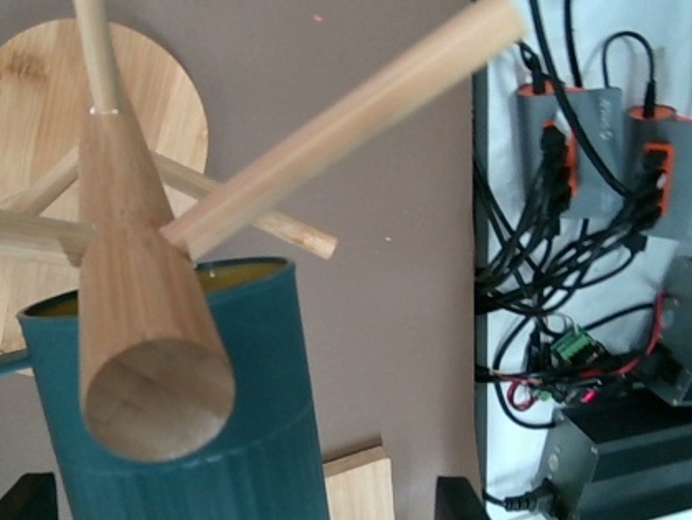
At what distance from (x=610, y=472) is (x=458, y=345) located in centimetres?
20.0

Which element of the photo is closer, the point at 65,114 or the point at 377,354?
the point at 65,114

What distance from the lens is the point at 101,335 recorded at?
0.099 m

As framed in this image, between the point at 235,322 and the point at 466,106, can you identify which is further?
the point at 466,106

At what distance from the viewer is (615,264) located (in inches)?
21.77

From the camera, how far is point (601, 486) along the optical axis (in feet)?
1.937

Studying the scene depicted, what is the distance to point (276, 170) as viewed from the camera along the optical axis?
12.3 cm

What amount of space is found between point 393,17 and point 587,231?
0.749 feet

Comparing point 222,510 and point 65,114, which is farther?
point 65,114

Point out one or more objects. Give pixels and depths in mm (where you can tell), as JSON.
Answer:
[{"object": "thick peg", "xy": [142, 316], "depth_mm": 98}, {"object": "mug", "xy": [192, 464]}]

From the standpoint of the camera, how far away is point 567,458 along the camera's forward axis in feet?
1.976

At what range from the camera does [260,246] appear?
16.48 inches

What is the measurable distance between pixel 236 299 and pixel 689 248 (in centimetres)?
53.2

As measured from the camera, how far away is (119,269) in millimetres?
113

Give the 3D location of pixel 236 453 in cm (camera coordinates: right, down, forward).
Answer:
(-2.8, 4.9, 15.8)

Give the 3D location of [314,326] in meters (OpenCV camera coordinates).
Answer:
(-0.024, 0.048, 0.462)

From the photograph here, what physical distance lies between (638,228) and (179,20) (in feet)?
1.145

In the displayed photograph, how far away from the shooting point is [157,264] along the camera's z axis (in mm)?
116
